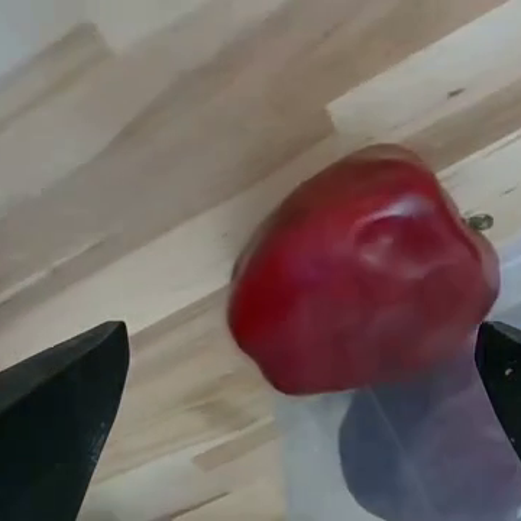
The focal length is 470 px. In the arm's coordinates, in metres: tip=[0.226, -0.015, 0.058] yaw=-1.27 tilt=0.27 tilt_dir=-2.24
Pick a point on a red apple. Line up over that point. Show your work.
Red apple: pixel (361, 268)
Going straight down, the gripper lands at: (288, 288)
Gap right in the image ≈ 0.018 m
Gap up in the image ≈ 0.008 m
Image right, in the arm's axes = (cos(yaw), sin(yaw)) = (cos(-1.27), sin(-1.27)) = (0.296, -0.955)
Image up, in the arm's axes = (-sin(yaw), cos(yaw)) = (0.955, 0.296)
Move = gap right × image right + gap up × image up = 0.018 × (0.296, -0.955) + 0.008 × (0.955, 0.296) = (0.013, -0.015) m
New position = tip + move = (0.226, -0.015) + (0.013, -0.015) = (0.239, -0.030) m
Length of the move = √(0.013² + (-0.015)²) = 0.01985 m
Lined up already (within 0.02 m)? 0.01985 < 0.02, so yes
